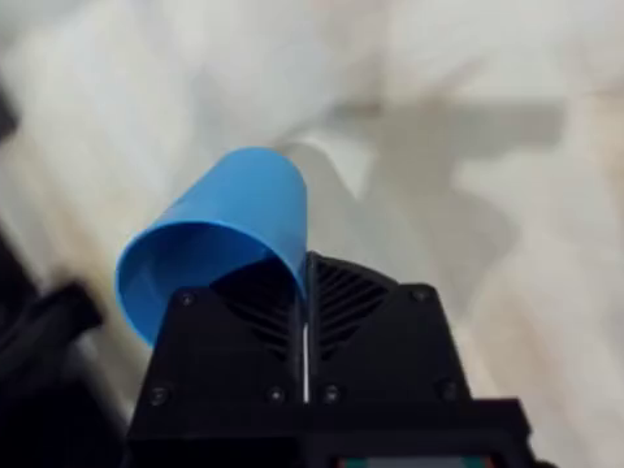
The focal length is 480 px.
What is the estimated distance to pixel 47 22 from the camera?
0.36 m

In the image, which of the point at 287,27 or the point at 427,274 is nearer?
the point at 287,27

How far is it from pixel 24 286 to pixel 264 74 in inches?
11.46

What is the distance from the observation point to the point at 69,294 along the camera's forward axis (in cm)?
40.5

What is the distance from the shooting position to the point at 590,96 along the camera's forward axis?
13.14 inches

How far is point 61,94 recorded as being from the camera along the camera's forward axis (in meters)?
0.38

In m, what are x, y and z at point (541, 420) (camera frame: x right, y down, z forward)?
(0.189, 0.154, 0.399)

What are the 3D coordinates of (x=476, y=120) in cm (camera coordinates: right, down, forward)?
(11.9, -8.2, 34.6)

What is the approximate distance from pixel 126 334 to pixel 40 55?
24.5 cm

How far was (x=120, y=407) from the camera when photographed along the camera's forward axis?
439mm

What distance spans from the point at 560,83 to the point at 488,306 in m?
0.17

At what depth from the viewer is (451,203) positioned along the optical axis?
0.36 meters

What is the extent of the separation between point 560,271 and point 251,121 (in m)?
0.26

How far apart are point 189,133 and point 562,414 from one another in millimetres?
378

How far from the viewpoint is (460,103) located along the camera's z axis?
34.4cm

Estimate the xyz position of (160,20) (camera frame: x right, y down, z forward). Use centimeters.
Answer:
(-11.4, -16.1, 35.3)

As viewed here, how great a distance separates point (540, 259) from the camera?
1.205ft

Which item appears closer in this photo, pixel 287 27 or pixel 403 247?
pixel 287 27

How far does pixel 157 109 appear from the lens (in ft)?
1.22

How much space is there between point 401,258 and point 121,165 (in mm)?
239

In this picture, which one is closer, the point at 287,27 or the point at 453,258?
the point at 287,27
